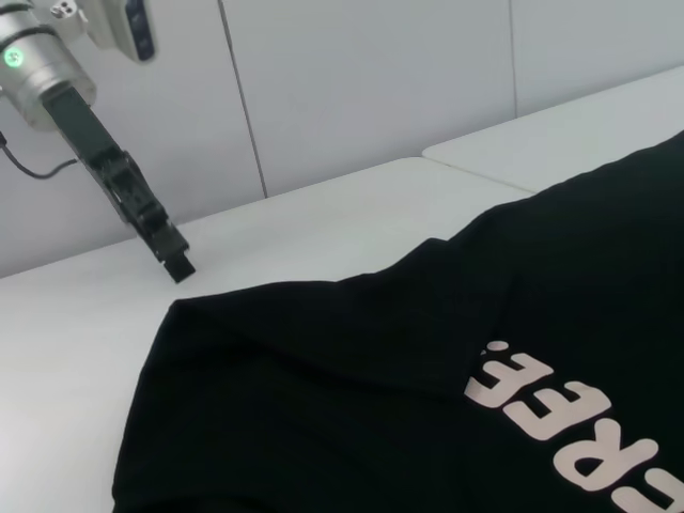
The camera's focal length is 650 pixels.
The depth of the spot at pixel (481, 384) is 0.391 m.
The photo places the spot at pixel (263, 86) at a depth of 0.790 m.
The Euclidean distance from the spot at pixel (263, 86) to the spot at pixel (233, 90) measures 0.037 m.
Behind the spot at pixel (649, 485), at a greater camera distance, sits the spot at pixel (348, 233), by 0.358 m.
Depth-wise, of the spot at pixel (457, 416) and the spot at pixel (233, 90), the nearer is the spot at pixel (457, 416).
